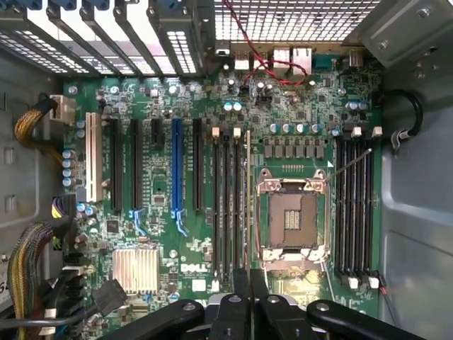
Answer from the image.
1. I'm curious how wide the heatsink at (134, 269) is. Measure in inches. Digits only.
1.8
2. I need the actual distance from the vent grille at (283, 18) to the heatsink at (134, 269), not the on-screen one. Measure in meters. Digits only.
0.261
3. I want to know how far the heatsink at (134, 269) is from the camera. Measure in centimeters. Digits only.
27.8
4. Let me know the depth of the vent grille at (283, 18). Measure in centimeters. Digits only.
20.5
